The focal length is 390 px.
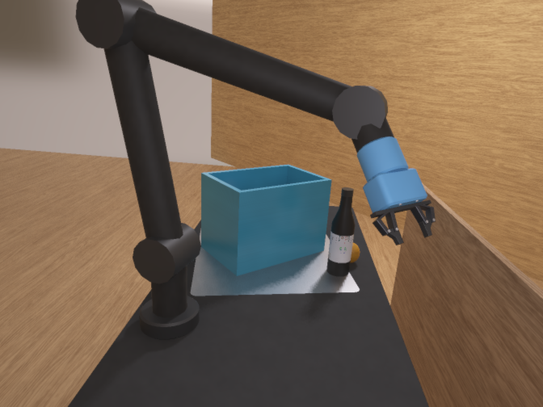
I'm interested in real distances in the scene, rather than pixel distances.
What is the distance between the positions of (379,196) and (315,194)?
0.481 metres

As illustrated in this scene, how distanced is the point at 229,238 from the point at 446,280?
25.62 inches

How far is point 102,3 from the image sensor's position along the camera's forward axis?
1.954ft

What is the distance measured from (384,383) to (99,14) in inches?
29.38

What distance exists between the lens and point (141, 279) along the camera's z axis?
2571 millimetres

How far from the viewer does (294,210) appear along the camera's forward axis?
3.399 ft

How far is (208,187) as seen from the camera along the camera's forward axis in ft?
3.426

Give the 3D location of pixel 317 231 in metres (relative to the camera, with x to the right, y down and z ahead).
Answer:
(0.132, 0.080, 1.112)

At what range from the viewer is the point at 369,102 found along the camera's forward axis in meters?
0.606

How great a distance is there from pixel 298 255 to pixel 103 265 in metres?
2.058

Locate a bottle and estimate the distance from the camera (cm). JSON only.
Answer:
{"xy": [342, 237], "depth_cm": 97.2}

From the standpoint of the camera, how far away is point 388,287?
2608mm

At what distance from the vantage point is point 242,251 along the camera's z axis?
0.974m

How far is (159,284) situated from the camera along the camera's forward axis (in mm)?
734

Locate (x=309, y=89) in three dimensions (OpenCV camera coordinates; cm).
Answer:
(6.1, -18.4, 62.3)

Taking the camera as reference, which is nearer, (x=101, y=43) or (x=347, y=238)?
(x=101, y=43)

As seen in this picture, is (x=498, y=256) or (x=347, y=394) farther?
(x=498, y=256)

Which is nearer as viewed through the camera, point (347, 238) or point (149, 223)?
point (149, 223)
